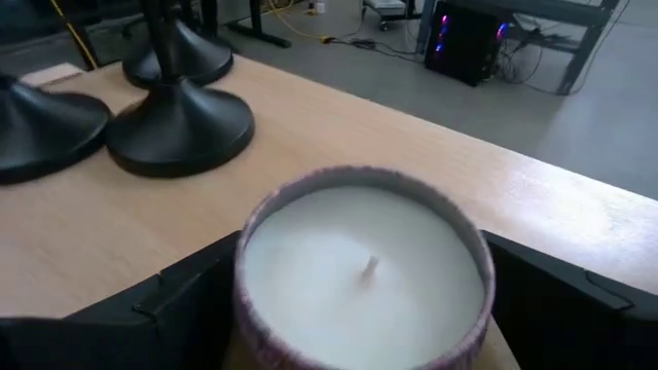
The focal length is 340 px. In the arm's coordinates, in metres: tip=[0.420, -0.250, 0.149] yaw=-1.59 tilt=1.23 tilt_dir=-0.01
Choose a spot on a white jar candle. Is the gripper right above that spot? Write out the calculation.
White jar candle: at (359, 268)
Spot straight below the gripper: (368, 242)
Gap right in the image ≈ -0.005 m
Gap up in the image ≈ -0.022 m
Image right, in the arm's axes = (cos(yaw), sin(yaw)) = (cos(-1.59), sin(-1.59)) = (-0.019, -1.000)
Image up, in the arm's axes = (-sin(yaw), cos(yaw)) = (1.000, -0.019)
Move = gap right × image right + gap up × image up = -0.005 × (-0.019, -1.000) + (-0.022) × (1.000, -0.019) = (-0.022, 0.005) m
Goal = tip + move = (0.420, -0.250) + (-0.022, 0.005) = (0.398, -0.245) m
Length of the move = √((-0.022)² + 0.005²) = 0.023 m
Lined up (within 0.02 m)? 0.023 ≥ 0.02, so no
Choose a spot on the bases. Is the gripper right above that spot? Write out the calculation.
Bases: at (181, 130)
Spot straight below the gripper: (368, 242)
Gap right in the image ≈ -0.079 m
Gap up in the image ≈ 0.057 m
Image right, in the arm's axes = (cos(yaw), sin(yaw)) = (cos(-1.59), sin(-1.59)) = (-0.019, -1.000)
Image up, in the arm's axes = (-sin(yaw), cos(yaw)) = (1.000, -0.019)
Move = gap right × image right + gap up × image up = -0.079 × (-0.019, -1.000) + 0.057 × (1.000, -0.019) = (0.059, 0.078) m
Goal = tip + move = (0.420, -0.250) + (0.059, 0.078) = (0.479, -0.172) m
Length of the move = √(0.059² + 0.078²) = 0.098 m
Lined up (within 0.02 m)? 0.098 ≥ 0.02, so no
